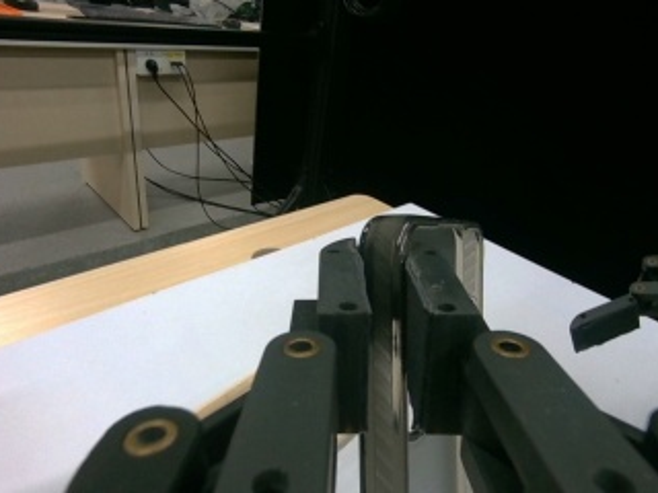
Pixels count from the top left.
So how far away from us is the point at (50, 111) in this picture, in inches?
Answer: 54.9 inches
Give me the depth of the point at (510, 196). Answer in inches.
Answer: 44.7 inches
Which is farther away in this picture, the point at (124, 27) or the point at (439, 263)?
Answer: the point at (124, 27)
